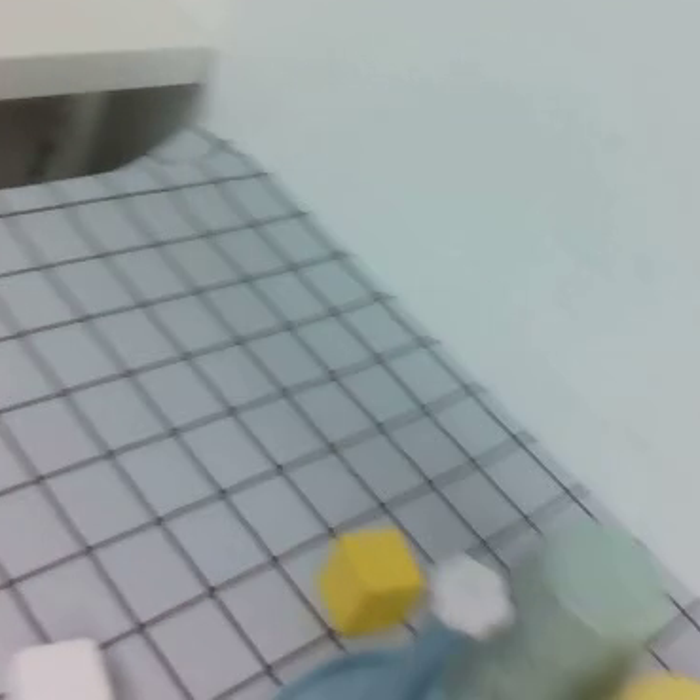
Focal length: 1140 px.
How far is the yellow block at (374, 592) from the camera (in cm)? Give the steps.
Physical size ≈ 4.4 cm
Endpoints: (351, 534), (388, 627)
Size in the image = √((388 - 351)² + (627 - 534)²) = 100 px
Depth = focal length × physical size / size in the image = 1140 × 4.4 / 100 = 50.2 cm
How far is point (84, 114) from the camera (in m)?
0.787
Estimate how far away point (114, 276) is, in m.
0.620
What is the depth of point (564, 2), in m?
0.579
